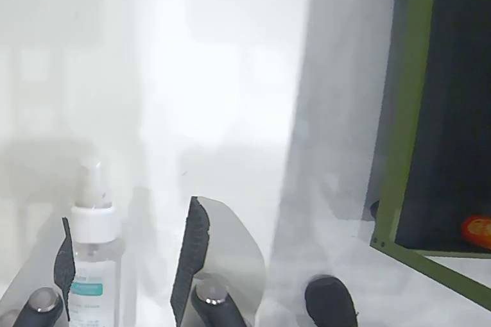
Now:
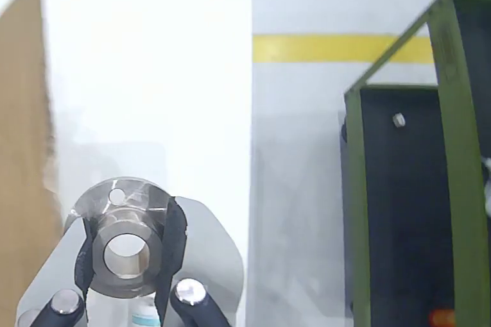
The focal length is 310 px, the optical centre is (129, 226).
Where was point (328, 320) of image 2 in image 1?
[341, 224]
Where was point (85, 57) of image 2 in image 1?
out of view
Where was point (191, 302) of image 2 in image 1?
moved
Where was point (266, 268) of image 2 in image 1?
hidden
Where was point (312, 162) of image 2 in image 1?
[355, 18]
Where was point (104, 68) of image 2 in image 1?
out of view
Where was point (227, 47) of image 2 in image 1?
out of view
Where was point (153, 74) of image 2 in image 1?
out of view
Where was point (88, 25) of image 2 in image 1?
out of view
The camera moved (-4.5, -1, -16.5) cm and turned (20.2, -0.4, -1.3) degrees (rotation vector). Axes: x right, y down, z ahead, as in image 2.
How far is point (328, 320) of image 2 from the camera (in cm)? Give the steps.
In image 1: (341, 224)
Lens distortion: too large to triangulate
Estimated depth ≈ 85.8 cm
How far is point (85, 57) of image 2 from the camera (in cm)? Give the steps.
In image 1: out of view, so can't triangulate
Estimated depth ≈ 39.8 cm
